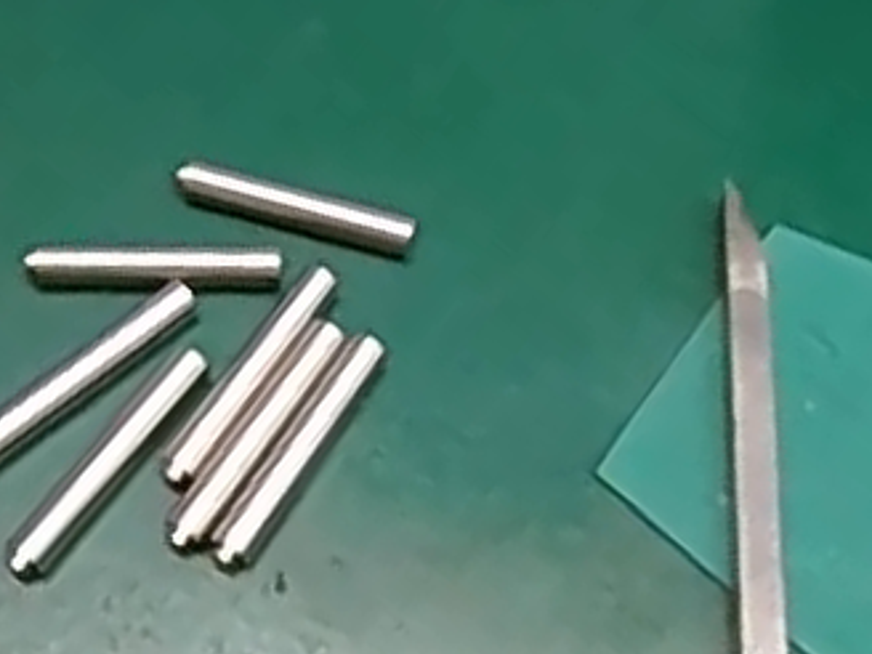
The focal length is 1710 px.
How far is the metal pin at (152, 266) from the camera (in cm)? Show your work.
Edge pixels: (23, 268), (283, 269)
Physical size ~ 5.0 cm
Size in pixels = sqrt((283 - 23)**2 + (269 - 268)**2) = 260 px
Depth = focal length * physical size / size in pixels = 1710 * 5.0 / 260 = 32.9 cm
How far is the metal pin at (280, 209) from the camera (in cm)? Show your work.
Edge pixels: (173, 177), (413, 240)
Physical size ~ 4.9 cm
Size in pixels = sqrt((413 - 173)**2 + (240 - 177)**2) = 248 px
Depth = focal length * physical size / size in pixels = 1710 * 4.9 / 248 = 33.8 cm
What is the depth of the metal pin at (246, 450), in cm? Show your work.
Edge pixels: (335, 324), (174, 548)
Physical size ~ 5.0 cm
Size in pixels = sqrt((335 - 174)**2 + (548 - 324)**2) = 276 px
Depth = focal length * physical size / size in pixels = 1710 * 5.0 / 276 = 31.0 cm
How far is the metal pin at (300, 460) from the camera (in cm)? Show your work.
Edge pixels: (374, 338), (220, 566)
Physical size ~ 5.0 cm
Size in pixels = sqrt((374 - 220)**2 + (566 - 338)**2) = 275 px
Depth = focal length * physical size / size in pixels = 1710 * 5.0 / 275 = 31.1 cm
